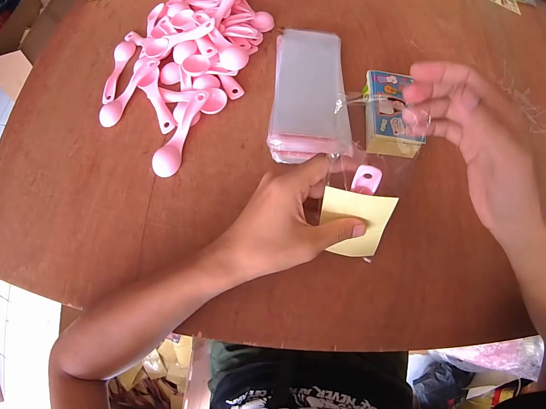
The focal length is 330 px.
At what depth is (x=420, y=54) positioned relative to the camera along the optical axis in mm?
417

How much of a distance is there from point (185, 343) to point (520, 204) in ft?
3.024

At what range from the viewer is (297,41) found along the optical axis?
15.39 inches

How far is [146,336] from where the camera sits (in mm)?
267

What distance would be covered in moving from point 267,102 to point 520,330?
0.435 metres

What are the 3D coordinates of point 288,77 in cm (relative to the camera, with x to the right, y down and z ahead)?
(1.6, -15.5, 37.6)

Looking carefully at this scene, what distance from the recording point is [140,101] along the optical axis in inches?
15.30

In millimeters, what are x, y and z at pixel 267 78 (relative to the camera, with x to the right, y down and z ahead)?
(-10, -163, 401)

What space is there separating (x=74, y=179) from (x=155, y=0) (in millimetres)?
336

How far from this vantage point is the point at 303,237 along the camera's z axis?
0.254 m

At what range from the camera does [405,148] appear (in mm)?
356

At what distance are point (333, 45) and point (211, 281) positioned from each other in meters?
0.333

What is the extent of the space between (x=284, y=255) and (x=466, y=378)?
1202 millimetres

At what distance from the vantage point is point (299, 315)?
31.6 centimetres

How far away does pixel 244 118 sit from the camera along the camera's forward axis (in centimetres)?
38.2

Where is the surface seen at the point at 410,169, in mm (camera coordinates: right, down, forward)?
(162, -41, 360)

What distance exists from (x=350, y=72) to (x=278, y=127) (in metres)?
0.141

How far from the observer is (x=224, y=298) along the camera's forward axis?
1.069 feet
